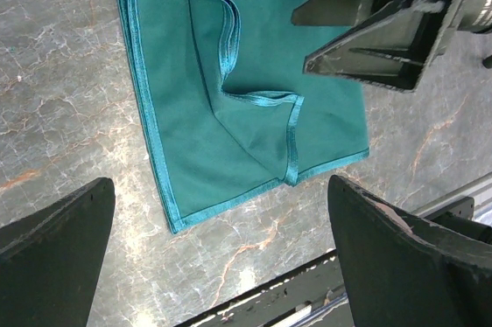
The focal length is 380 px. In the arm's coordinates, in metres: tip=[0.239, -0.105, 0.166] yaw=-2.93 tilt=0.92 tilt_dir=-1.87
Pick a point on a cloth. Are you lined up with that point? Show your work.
Cloth: pixel (255, 125)
Going straight down, the gripper lands at: (105, 139)
Gap right in the image ≈ 0.140 m
Gap up in the image ≈ 0.004 m
Image right, in the arm's axes = (cos(yaw), sin(yaw)) = (cos(-2.93), sin(-2.93)) = (-0.978, -0.210)
Image up, in the arm's axes = (-sin(yaw), cos(yaw)) = (0.210, -0.978)
Move = gap right * image right + gap up * image up = 0.140 * (-0.978, -0.210) + 0.004 * (0.210, -0.978) = (-0.136, -0.033) m
New position = tip + move = (0.239, -0.105) + (-0.136, -0.033) = (0.103, -0.138) m
Length of the move = sqrt((-0.136)^2 + (-0.033)^2) = 0.140 m
Lined up (within 0.02 m)? 0.140 >= 0.02, so no
